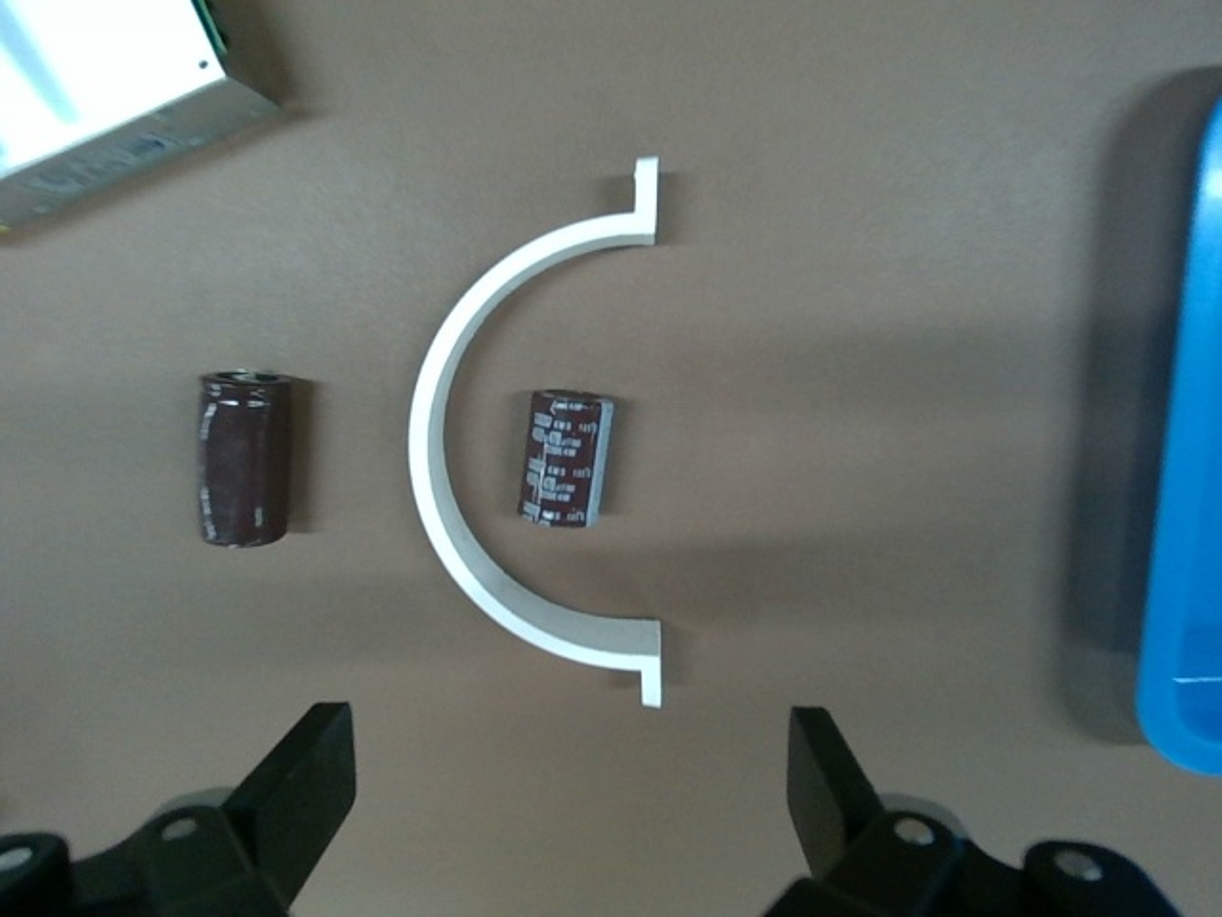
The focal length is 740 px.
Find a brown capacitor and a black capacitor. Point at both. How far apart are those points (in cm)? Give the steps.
Brown capacitor: pixel (245, 461), depth ~ 26.5 cm
Black capacitor: pixel (564, 461), depth ~ 26.1 cm
Gap across the image ~ 11.5 cm
Depth gap = 26.5 - 26.1 = 0.4 cm
Total distance = sqrt(gap across the image**2 + depth gap**2) = sqrt(11.5**2 + 0.4**2) = 11.5 cm
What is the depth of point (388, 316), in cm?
27.8
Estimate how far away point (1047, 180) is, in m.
0.27
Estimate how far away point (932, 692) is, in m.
0.31
